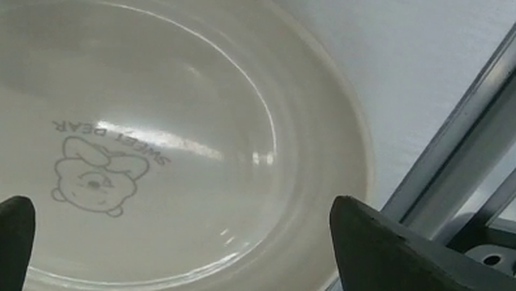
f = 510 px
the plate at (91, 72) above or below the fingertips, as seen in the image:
above
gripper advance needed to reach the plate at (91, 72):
48 millimetres
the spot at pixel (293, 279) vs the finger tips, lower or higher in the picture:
lower
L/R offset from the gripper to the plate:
31 millimetres to the left
